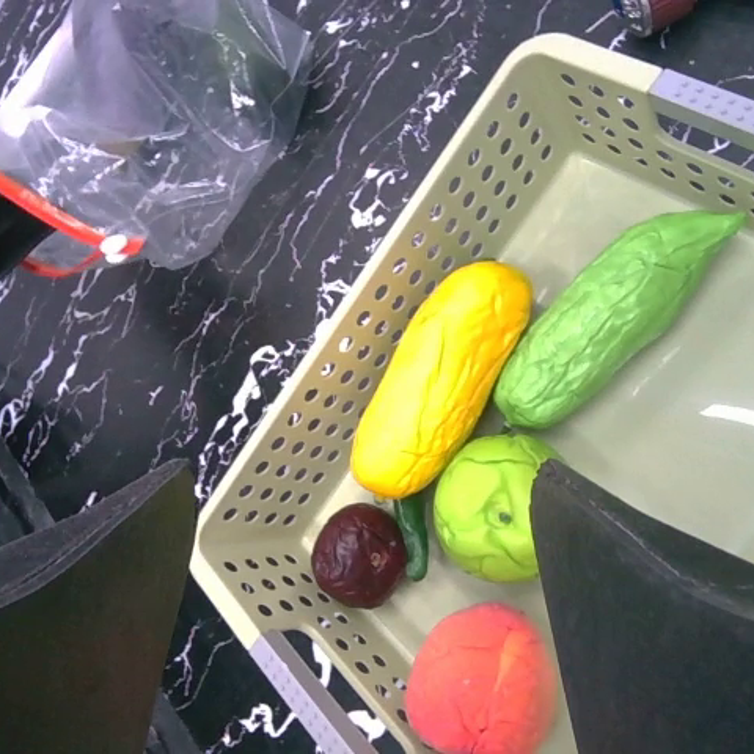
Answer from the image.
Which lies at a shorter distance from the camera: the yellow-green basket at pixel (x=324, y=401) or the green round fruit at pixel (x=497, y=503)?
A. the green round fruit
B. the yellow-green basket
A.

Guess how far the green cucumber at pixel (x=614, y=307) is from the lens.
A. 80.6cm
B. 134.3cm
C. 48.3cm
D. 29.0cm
D.

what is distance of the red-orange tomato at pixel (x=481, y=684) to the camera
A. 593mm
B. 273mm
B.

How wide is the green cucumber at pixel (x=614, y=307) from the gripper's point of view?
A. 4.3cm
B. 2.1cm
A.

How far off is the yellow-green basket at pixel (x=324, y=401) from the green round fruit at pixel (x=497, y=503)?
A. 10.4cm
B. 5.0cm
A.

